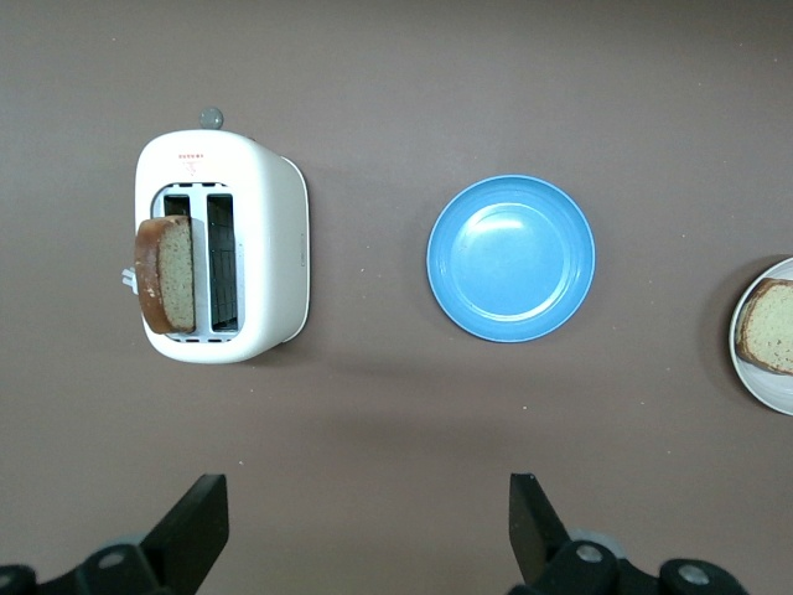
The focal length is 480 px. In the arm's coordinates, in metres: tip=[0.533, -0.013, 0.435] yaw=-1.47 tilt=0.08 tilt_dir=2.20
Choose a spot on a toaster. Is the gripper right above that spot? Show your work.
Toaster: at (240, 192)
Where the gripper would land: (416, 308)
Gap right in the picture ≈ -0.155 m
Gap up in the picture ≈ 0.130 m
Picture right, in the arm's axes = (cos(yaw), sin(yaw)) = (cos(-1.47), sin(-1.47)) = (0.101, -0.995)
Picture up, in the arm's axes = (-sin(yaw), cos(yaw)) = (0.995, 0.101)
Move = gap right × picture right + gap up × picture up = -0.155 × (0.101, -0.995) + 0.130 × (0.995, 0.101) = (0.114, 0.167) m
Goal = tip + move = (0.533, -0.013) + (0.114, 0.167) = (0.647, 0.154) m
Distance to move = √(0.114² + 0.167²) = 0.202 m
Lined up (within 0.02 m)? 0.202 ≥ 0.02, so no
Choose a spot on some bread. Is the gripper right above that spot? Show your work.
Bread: at (164, 241)
Where the gripper would land: (416, 308)
Gap right in the picture ≈ -0.204 m
Gap up in the picture ≈ 0.087 m
Picture right, in the arm's axes = (cos(yaw), sin(yaw)) = (cos(-1.47), sin(-1.47)) = (0.101, -0.995)
Picture up, in the arm's axes = (-sin(yaw), cos(yaw)) = (0.995, 0.101)
Move = gap right × picture right + gap up × picture up = -0.204 × (0.101, -0.995) + 0.087 × (0.995, 0.101) = (0.066, 0.212) m
Goal = tip + move = (0.533, -0.013) + (0.066, 0.212) = (0.599, 0.199) m
Distance to move = √(0.066² + 0.212²) = 0.222 m
Lined up (within 0.02 m)? 0.222 ≥ 0.02, so no
